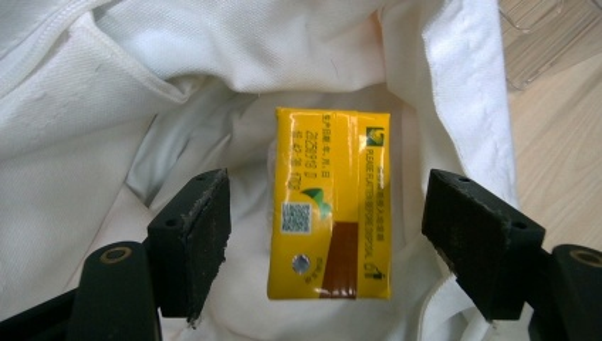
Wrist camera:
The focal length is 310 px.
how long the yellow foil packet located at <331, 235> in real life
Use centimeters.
6.1 centimeters
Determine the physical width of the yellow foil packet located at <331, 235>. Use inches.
1.5 inches
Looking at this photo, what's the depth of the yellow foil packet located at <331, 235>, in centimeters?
9.9 centimeters
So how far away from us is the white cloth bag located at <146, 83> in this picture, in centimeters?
10.5 centimeters
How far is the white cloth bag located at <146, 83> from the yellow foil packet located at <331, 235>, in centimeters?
8.1 centimeters
